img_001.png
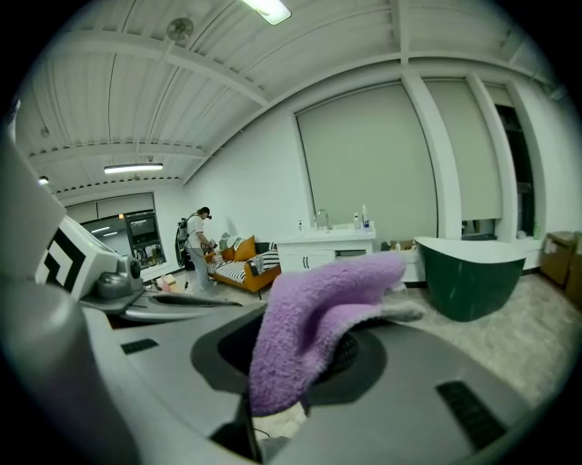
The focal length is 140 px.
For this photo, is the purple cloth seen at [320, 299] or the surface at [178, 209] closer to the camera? the purple cloth seen at [320, 299]
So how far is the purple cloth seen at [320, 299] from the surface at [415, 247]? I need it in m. 1.83 m
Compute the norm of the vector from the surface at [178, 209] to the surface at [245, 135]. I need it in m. 3.14 m
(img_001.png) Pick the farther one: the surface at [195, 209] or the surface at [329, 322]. the surface at [195, 209]
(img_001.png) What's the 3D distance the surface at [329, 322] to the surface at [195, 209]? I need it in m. 4.43 m
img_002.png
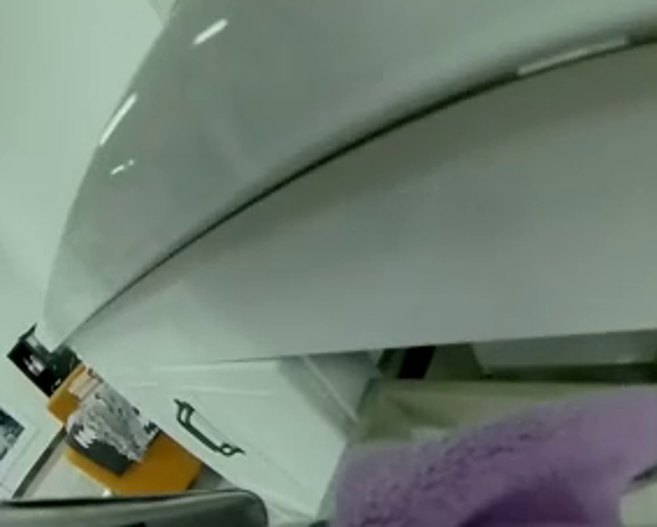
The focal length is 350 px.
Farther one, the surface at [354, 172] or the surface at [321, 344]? the surface at [321, 344]
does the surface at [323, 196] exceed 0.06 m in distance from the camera yes
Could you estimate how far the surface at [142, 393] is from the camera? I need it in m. 0.55 m
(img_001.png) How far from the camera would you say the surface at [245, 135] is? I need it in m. 2.03 m
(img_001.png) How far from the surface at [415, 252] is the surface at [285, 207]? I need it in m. 1.69 m
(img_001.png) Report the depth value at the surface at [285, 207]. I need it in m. 1.91 m
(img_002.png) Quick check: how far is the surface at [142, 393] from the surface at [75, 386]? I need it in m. 1.82 m
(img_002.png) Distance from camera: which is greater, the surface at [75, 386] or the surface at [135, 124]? the surface at [75, 386]
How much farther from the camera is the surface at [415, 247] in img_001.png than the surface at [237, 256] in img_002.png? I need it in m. 1.08 m
